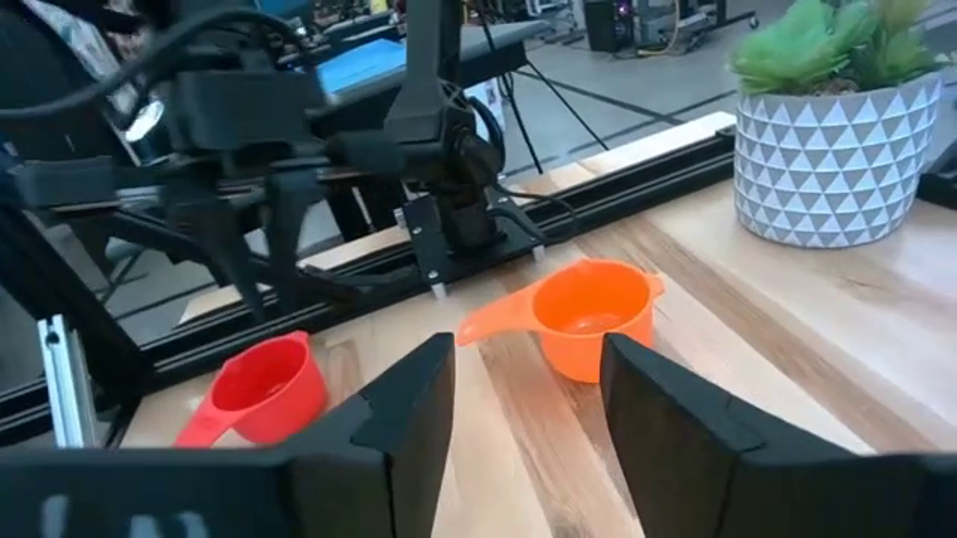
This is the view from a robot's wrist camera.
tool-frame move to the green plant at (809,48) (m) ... right: 0.221; up: 0.086; forward: 0.286
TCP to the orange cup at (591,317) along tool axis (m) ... 0.246
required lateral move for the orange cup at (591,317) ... right
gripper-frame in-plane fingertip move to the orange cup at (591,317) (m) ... right: 0.070; down: 0.109
